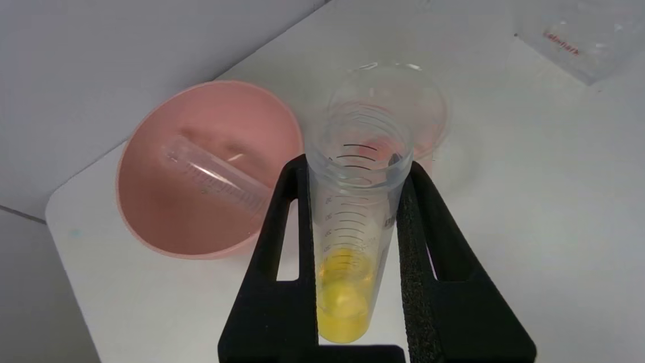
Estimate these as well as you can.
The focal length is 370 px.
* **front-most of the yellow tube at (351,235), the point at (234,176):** the yellow tube at (351,235)
